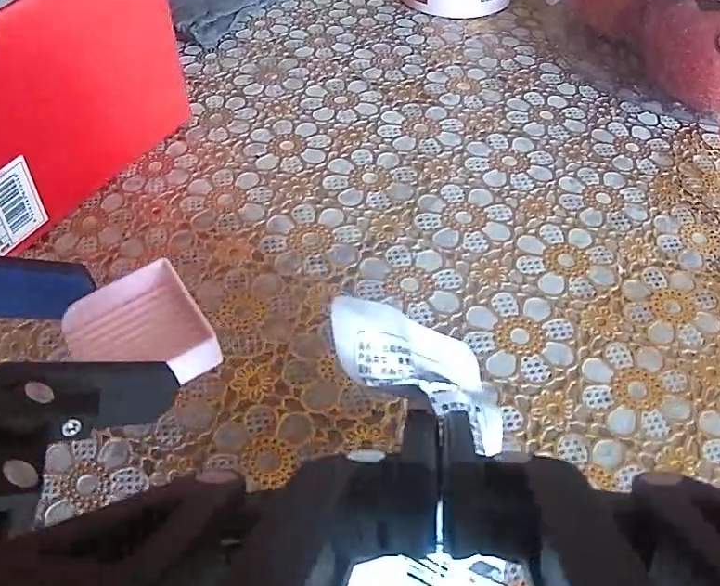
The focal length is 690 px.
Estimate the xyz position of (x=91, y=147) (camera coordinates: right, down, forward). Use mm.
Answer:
(-127, -66, 302)

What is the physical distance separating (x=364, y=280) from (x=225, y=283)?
0.056 meters

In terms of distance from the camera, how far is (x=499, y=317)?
0.261m

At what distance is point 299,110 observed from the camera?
35.2 centimetres

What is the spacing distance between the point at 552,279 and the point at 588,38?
7.83 inches

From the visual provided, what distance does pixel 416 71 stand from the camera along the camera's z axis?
37.2cm

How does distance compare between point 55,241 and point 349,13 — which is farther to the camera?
point 349,13

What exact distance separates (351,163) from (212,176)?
6.6 centimetres

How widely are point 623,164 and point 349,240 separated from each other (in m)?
0.141

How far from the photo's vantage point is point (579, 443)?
0.224 m

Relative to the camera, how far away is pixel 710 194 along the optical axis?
301 mm

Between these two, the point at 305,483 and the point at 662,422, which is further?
the point at 662,422

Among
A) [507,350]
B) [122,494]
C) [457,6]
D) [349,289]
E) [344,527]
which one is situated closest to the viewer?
[344,527]

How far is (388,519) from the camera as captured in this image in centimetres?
9.8

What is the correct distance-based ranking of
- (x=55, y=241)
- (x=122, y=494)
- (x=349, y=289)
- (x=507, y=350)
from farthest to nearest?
(x=55, y=241) → (x=349, y=289) → (x=507, y=350) → (x=122, y=494)

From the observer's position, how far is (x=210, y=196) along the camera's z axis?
0.312m

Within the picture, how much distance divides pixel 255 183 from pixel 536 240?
0.426ft

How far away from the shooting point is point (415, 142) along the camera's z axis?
33.1 centimetres

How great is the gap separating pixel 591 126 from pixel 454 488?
282 millimetres

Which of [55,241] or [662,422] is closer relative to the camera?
[662,422]

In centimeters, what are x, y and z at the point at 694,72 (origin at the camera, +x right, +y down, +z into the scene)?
(17.3, -11.5, 31.8)

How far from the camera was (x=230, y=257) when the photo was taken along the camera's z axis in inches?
11.32

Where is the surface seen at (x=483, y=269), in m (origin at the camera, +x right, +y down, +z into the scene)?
(0.050, -0.009, 0.276)
